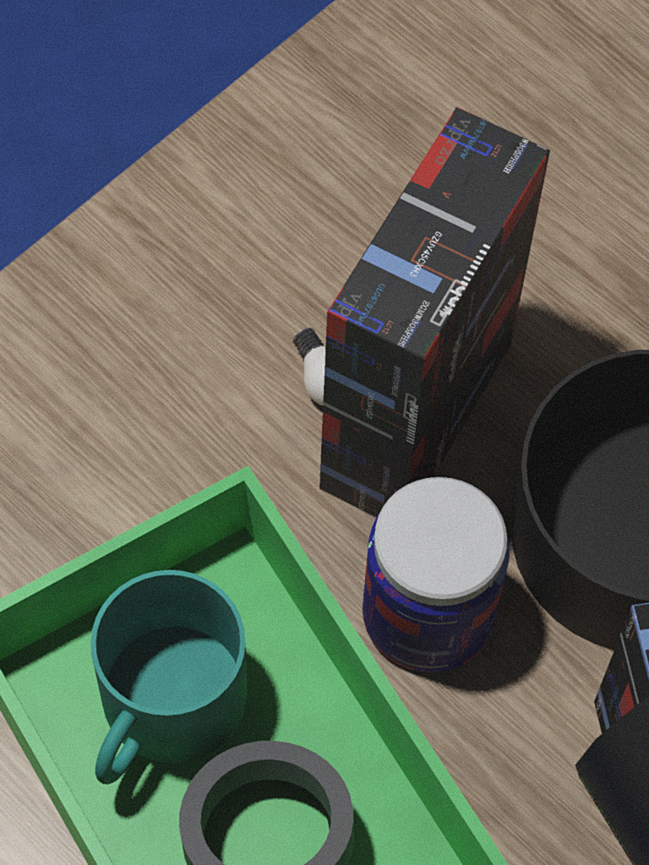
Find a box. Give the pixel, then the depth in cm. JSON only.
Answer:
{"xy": [428, 312], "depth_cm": 123.2}

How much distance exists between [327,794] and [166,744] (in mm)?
105

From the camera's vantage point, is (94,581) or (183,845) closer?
(183,845)

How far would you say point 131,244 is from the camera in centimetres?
152.3

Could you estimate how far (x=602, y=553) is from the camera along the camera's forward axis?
1.425 m

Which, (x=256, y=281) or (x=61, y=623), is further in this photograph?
(x=256, y=281)

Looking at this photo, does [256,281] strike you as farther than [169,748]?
Yes

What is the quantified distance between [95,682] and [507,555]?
27.3 cm

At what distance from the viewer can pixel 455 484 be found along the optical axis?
4.305 feet

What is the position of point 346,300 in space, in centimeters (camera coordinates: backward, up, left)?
(-123.4, 7.4, -1.2)

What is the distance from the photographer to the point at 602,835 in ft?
4.423

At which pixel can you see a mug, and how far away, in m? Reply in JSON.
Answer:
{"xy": [167, 667], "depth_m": 1.382}

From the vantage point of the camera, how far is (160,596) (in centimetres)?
134.6

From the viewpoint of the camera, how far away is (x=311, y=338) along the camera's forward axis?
1.464 m

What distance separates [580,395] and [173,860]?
1.266ft

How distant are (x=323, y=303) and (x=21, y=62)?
37.12 inches

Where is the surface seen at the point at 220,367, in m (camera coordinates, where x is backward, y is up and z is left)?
(-1.483, 0.044, 0.069)

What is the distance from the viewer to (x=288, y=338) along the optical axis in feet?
4.900

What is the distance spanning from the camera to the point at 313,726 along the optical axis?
1.372 m
